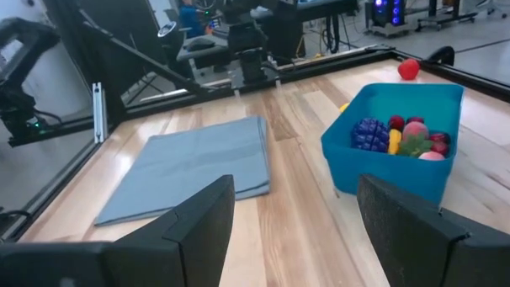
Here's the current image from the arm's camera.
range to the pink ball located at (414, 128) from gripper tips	30 cm.
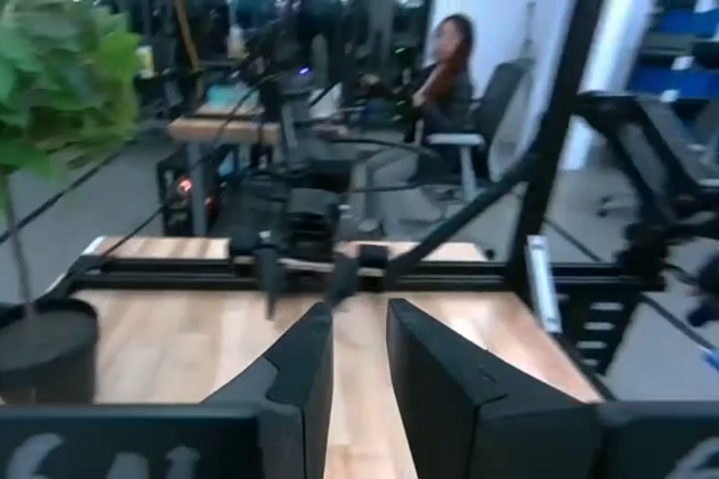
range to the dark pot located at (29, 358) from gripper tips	43 cm.
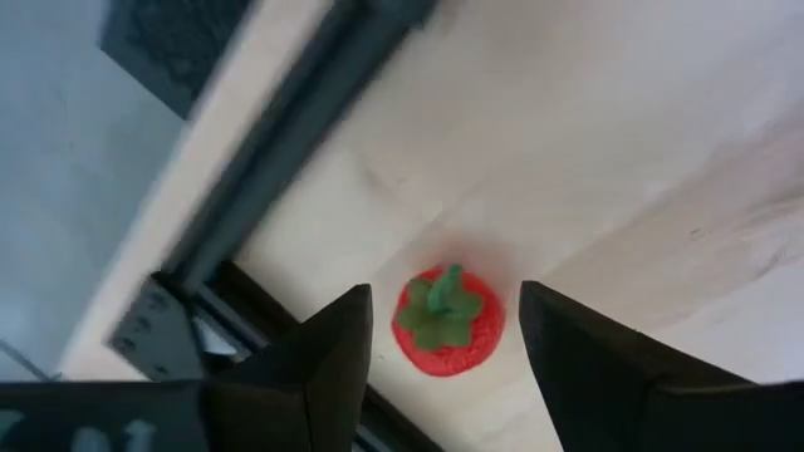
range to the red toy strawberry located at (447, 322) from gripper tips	3 cm.
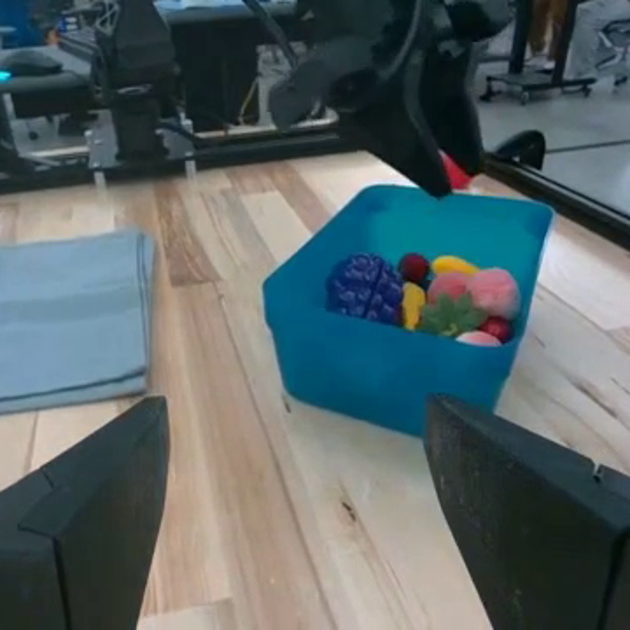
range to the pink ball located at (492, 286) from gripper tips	27 cm.
